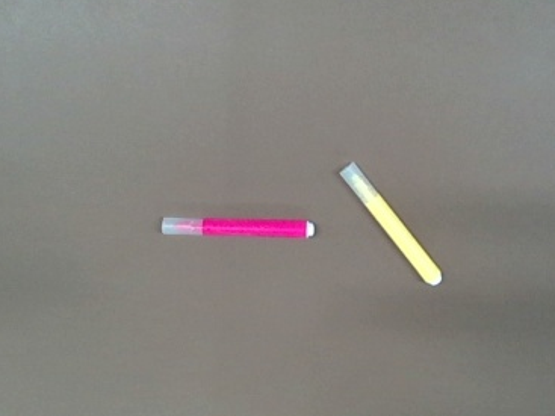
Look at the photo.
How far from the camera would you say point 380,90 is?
48.6 cm
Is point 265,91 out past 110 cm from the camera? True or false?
False
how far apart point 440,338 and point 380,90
23.3 cm
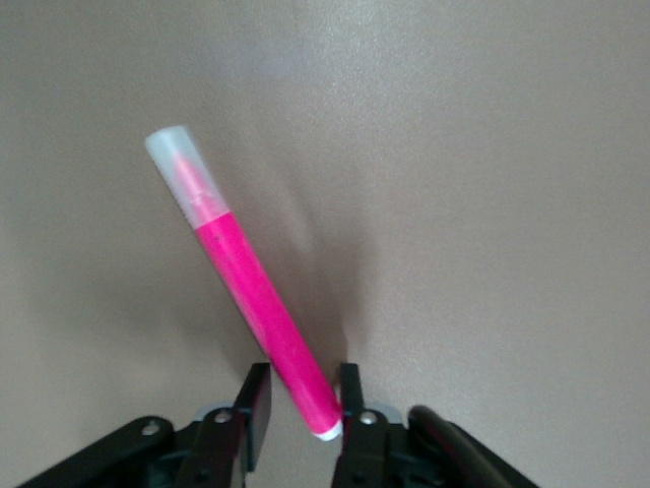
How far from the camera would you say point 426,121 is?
15.1 cm
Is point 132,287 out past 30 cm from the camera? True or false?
False
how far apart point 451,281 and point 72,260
14.9 cm
